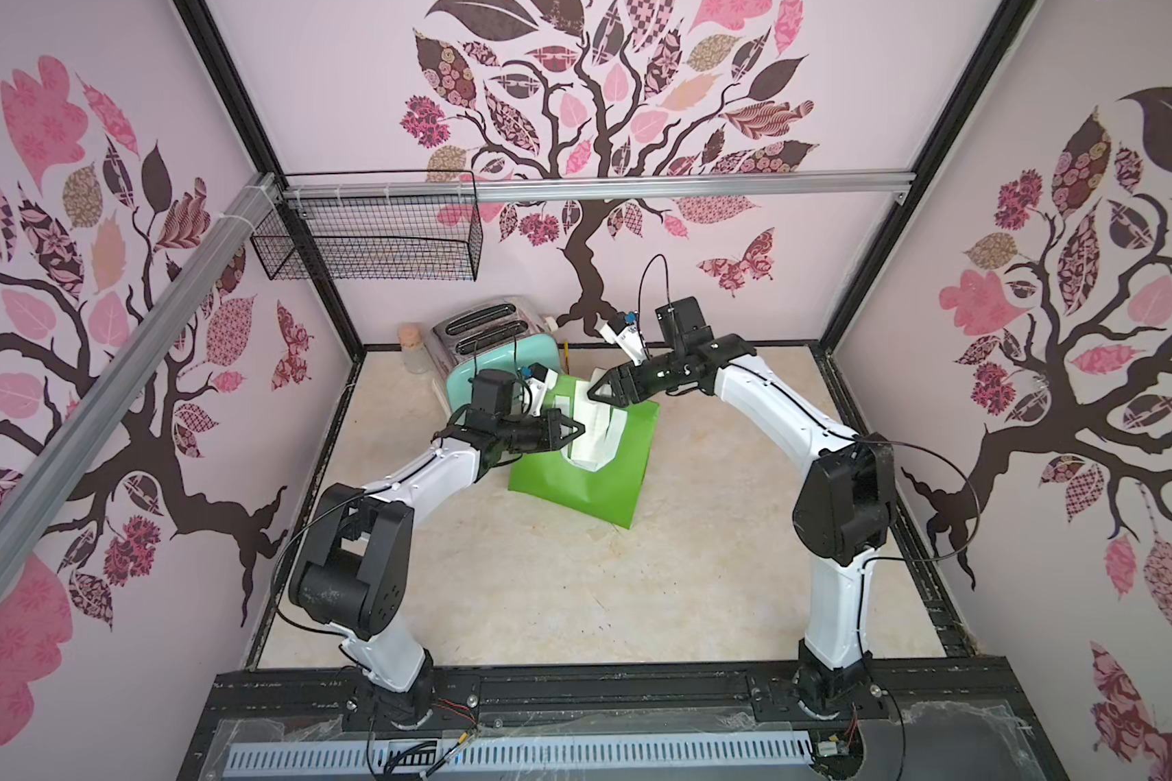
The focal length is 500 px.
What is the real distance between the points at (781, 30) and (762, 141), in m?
0.17
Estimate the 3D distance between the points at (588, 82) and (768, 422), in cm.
62.6
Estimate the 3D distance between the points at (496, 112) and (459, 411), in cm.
52.1
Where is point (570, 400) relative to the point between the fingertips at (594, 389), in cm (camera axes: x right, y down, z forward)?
-4.3, 1.9, 0.0
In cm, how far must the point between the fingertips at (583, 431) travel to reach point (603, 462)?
6.3
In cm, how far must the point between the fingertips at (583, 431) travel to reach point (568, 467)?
6.9
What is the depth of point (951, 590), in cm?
91.0
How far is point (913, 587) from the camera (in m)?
0.86
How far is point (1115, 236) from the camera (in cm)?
61.4
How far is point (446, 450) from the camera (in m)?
0.64
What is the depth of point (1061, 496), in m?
0.69
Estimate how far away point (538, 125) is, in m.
0.87
